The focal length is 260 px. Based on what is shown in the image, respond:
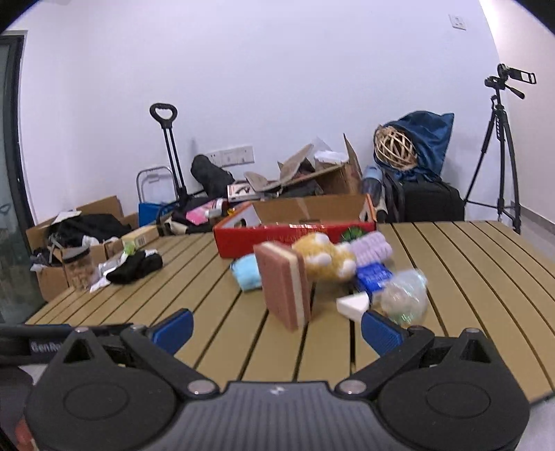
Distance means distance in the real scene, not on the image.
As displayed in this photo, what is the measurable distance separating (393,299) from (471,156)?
3.971 ft

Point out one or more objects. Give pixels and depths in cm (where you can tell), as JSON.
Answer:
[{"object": "red box", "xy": [295, 236]}, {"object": "crumpled clear bag", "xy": [404, 296]}, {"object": "white wedge", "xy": [353, 304], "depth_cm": 32.1}, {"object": "pink sponge", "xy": [285, 284], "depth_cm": 30.0}, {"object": "light blue cloth", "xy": [247, 273], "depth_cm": 42.0}, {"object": "blue packet", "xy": [375, 279], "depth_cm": 35.3}]

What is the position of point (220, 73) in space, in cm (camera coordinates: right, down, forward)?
(-30.5, -91.1, 107.1)

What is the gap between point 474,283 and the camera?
331mm

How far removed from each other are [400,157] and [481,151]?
0.39 m

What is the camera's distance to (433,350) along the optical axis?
0.243 feet

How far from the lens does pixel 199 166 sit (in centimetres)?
120.8

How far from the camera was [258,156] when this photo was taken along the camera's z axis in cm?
122.6

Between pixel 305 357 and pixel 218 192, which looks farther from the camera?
pixel 218 192

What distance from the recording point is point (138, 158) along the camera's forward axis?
1.35m

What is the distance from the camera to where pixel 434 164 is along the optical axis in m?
0.86

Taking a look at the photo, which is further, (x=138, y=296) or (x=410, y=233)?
(x=410, y=233)

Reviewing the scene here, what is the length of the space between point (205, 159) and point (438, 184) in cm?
107.5

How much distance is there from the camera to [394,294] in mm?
287

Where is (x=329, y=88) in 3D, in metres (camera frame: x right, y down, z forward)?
(0.233, -0.755, 1.018)

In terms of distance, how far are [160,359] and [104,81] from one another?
1.97 meters

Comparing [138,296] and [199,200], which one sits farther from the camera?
[199,200]

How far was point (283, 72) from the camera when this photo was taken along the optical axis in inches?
40.30
